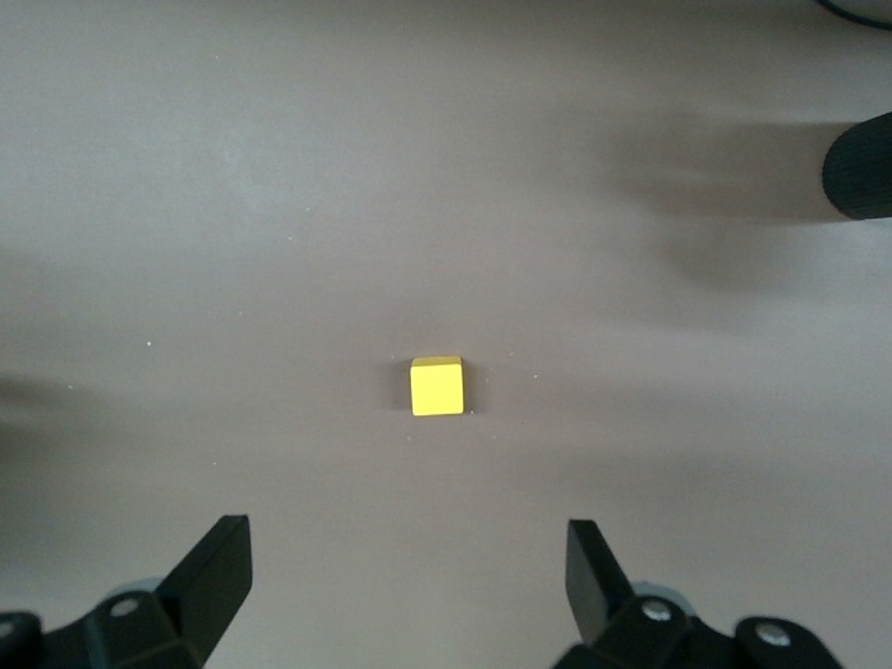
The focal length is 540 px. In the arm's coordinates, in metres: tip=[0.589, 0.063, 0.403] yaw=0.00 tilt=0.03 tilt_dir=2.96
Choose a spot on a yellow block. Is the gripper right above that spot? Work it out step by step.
Yellow block: pixel (435, 377)
Going straight down, the gripper lands at: (446, 350)
Offset right in the image ≈ -0.010 m
Offset up in the image ≈ -0.019 m
Image right, in the arm's axes = (cos(yaw), sin(yaw)) = (cos(0.00), sin(0.00)) = (1.000, 0.000)
Image up, in the arm's axes = (-sin(yaw), cos(yaw)) = (0.000, 1.000)
Move = offset right × image right + offset up × image up = -0.010 × (1.000, 0.000) + (-0.019) × (0.000, 1.000) = (-0.010, -0.019) m
Goal = tip + move = (0.589, 0.063) + (-0.010, -0.019) = (0.579, 0.044) m
Distance to move = √((-0.010)² + (-0.019)²) = 0.021 m
Lined up (within 0.02 m)? 0.021 ≥ 0.02, so no
